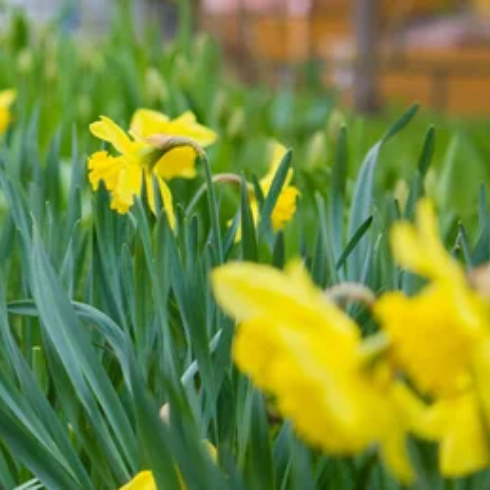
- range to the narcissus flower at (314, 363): 0.576 meters.
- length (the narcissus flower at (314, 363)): 0.092 meters.
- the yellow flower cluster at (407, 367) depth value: 0.592 meters.
